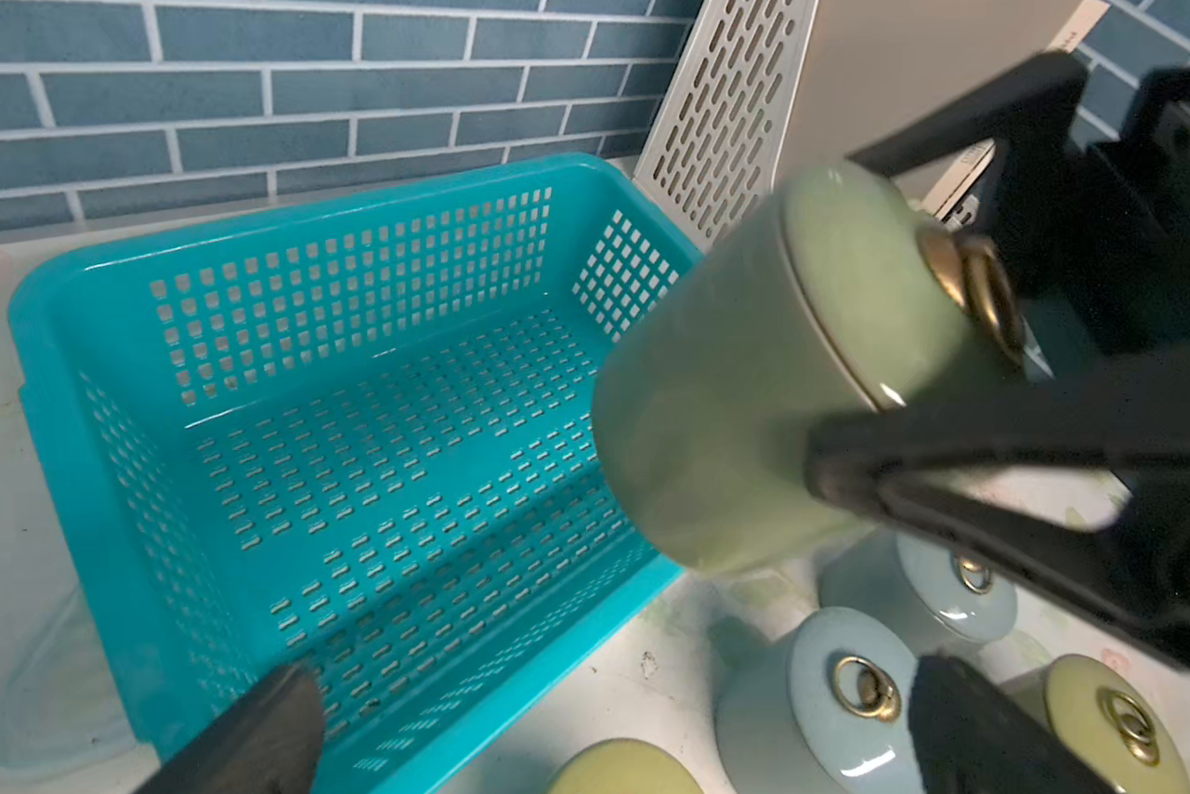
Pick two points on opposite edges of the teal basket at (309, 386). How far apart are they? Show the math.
Physical size ≈ 27.0 cm
Opposite edges: (335, 200), (447, 776)
Size in the image = √((447 - 335)² + (776 - 200)²) = 587 px
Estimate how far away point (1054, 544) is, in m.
0.114
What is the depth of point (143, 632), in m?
0.206
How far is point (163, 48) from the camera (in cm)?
39.6
